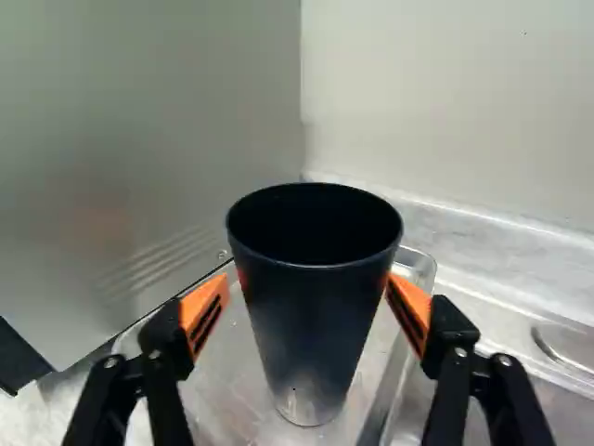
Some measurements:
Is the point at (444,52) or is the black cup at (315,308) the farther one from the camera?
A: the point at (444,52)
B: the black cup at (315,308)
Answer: A
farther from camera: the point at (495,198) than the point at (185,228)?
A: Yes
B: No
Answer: A
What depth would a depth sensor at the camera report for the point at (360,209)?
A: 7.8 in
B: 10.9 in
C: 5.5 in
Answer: C
